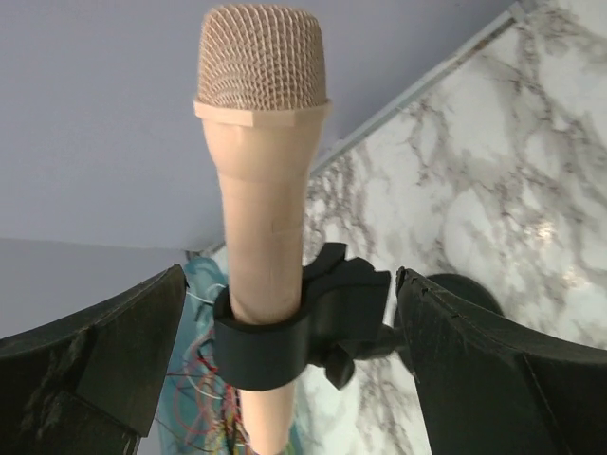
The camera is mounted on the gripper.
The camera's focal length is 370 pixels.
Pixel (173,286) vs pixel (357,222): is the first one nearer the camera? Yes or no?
Yes
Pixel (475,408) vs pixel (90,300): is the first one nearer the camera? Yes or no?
Yes
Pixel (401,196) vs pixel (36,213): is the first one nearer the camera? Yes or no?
Yes
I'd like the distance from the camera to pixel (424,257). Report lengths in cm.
37.9
